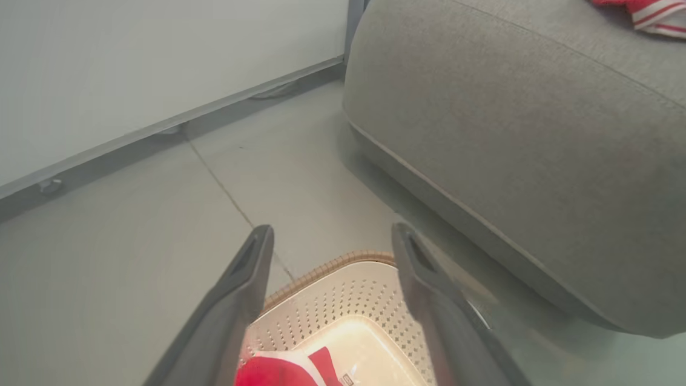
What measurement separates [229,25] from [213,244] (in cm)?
39.5

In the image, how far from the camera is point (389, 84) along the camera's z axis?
42.8 centimetres

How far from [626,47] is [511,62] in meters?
0.097

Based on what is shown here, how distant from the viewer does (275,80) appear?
0.691m

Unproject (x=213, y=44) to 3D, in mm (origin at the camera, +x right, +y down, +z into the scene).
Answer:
(-235, -271, 545)

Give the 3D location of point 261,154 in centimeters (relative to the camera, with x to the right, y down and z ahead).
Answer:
(-17.5, -8.3, 64.0)

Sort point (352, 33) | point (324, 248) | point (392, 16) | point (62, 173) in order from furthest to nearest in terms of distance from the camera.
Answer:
point (352, 33) → point (62, 173) → point (324, 248) → point (392, 16)

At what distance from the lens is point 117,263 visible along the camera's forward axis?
45.3 centimetres

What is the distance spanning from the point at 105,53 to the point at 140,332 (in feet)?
1.364

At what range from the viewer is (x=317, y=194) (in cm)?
58.0

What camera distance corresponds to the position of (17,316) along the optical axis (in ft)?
1.261

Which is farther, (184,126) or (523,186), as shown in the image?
(184,126)

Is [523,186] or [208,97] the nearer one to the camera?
[523,186]

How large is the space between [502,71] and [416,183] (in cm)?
20.7

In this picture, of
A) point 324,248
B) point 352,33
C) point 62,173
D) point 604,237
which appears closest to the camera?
point 604,237

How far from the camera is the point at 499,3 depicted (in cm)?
32.6

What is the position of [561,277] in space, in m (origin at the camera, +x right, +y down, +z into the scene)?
(0.271, 0.105, 0.355)

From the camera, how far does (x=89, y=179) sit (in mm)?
556

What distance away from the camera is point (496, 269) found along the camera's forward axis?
505mm

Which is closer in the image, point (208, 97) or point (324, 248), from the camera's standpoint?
point (324, 248)

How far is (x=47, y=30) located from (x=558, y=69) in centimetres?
61.4

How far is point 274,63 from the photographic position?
66.0 cm

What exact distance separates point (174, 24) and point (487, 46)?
1.545ft
